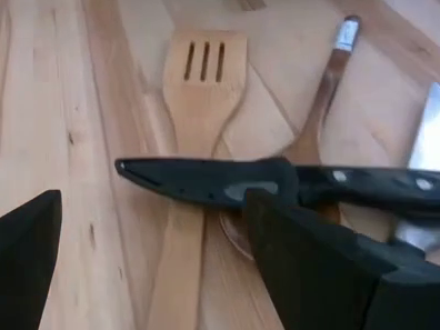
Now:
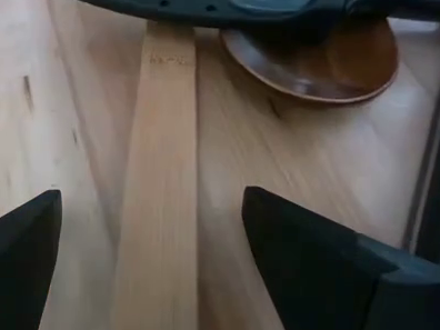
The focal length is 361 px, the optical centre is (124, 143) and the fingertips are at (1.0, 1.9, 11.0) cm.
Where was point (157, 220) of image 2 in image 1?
out of view
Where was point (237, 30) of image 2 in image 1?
[230, 215]
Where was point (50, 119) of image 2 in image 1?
[105, 259]
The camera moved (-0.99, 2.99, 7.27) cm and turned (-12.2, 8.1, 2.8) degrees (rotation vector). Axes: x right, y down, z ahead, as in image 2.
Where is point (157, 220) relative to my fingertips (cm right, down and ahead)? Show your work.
Match in image 1: out of view, so can't triangulate
Estimated depth ≈ 10.9 cm
Right of the camera = (x - centre x) · depth / focal length = (157 - 124) · 10.9 / 361 = 1.0 cm
Down from the camera = (y - centre y) · depth / focal length = (220 - 143) · 10.9 / 361 = 2.3 cm
From the fingertips = (right, down, depth) - fingertips = (1.0, 2.3, 10.9) - (1.0, 1.9, 11.0) = (0.0, 0.4, -0.1) cm
If I closed now, would that point be between the fingertips? yes
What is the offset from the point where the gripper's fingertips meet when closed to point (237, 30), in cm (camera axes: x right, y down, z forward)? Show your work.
Match in image 1: (230, 215)
Lens distortion: small
Corrected for the turn = (230, 215) rotated by (12.2, -8.1, -2.8) degrees = (176, 132)
Parallax in y = 132 - 30 = 102 px
Pixels from centre = 132 - 143 = -11 px
Depth = (focal length · move down - pixels from centre · move ahead) / parallax = (361 · 2.99 - (-11) · 7.27) / 102 = (1079.39 - (-79.97)) / 102 = 1159.36 / 102 = 11.4 cm
Right of the camera = (x - centre x) · depth / focal length = (237 - 124) · 11.4 / 361 = 3.6 cm
Down from the camera = (y - centre y) · depth / focal length = (30 - 143) · 11.4 / 361 = -3.6 cm
From the fingertips = (right, down, depth) - fingertips = (3.6, -3.6, 11.4) - (1.0, 1.9, 11.0) = (2.6, -5.5, 0.4) cm
If I closed now, would that point be between the fingertips? no
